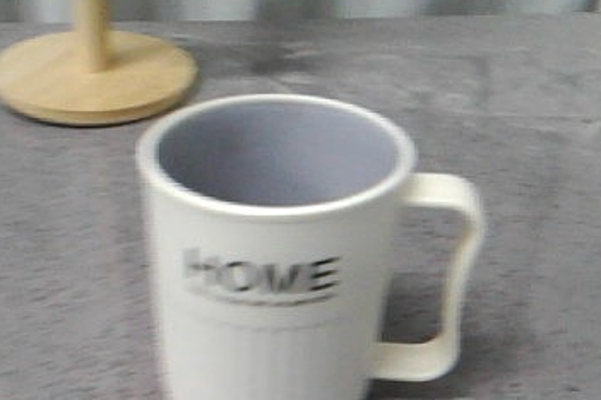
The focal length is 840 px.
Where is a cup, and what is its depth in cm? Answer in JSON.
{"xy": [274, 194], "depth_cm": 30.4}
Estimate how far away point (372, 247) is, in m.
0.246
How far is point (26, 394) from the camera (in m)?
0.310
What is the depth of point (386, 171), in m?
0.268
